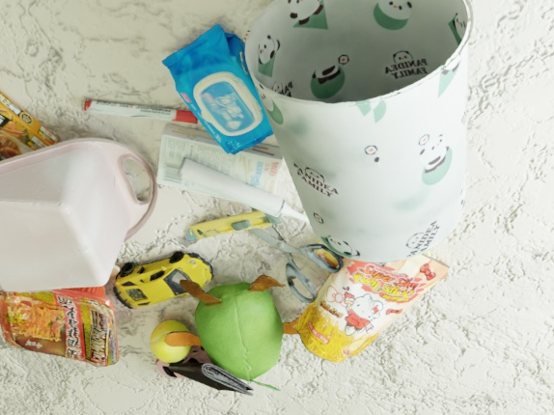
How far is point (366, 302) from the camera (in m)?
1.16
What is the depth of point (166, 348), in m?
1.33
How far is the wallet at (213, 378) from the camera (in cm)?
135.0
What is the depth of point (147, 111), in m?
1.10
